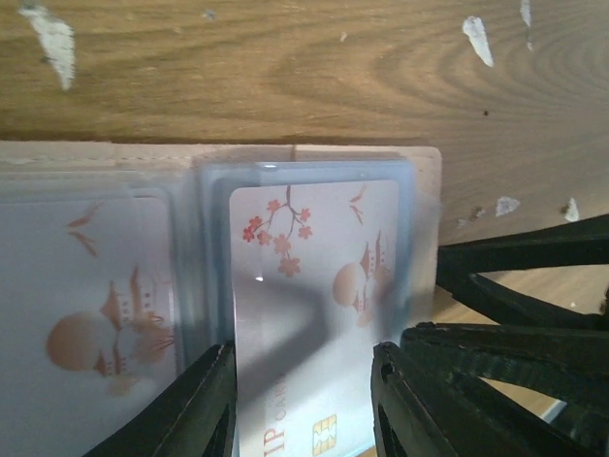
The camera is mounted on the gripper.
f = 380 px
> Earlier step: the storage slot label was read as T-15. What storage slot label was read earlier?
T-15
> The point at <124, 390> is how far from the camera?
8.6 cm.
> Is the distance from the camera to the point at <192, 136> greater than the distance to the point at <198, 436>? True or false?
True.
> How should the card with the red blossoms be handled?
Grip it lightly by its edges without bending it.
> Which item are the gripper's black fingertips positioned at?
The right-hand card with printed flowers
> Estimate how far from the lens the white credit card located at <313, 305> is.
10.4 cm.
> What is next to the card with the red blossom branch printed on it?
Another pale card with a reddish printed design is to its left.
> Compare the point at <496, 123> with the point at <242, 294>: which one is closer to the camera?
The point at <242, 294>.
